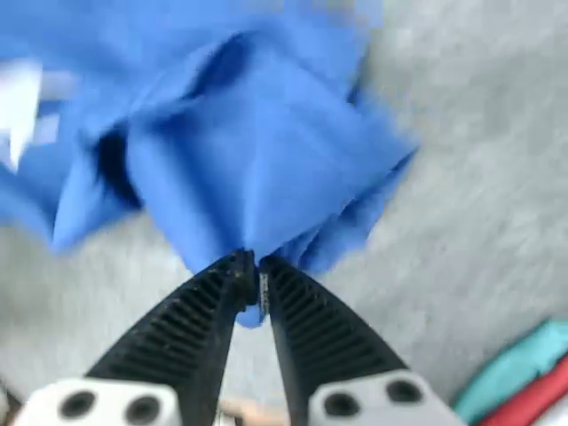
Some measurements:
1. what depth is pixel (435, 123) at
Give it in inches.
6.7 in
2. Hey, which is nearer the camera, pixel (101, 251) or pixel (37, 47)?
pixel (37, 47)
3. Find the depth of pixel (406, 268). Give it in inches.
8.2 in
